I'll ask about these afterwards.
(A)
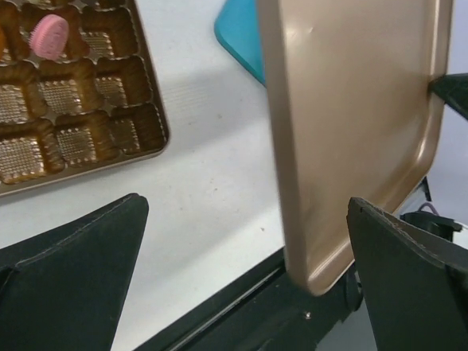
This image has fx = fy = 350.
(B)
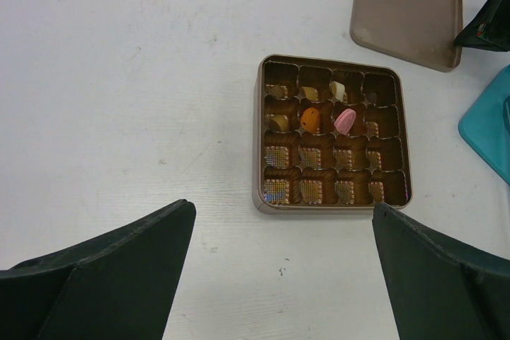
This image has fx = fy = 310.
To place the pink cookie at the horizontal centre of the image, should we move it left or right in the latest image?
left
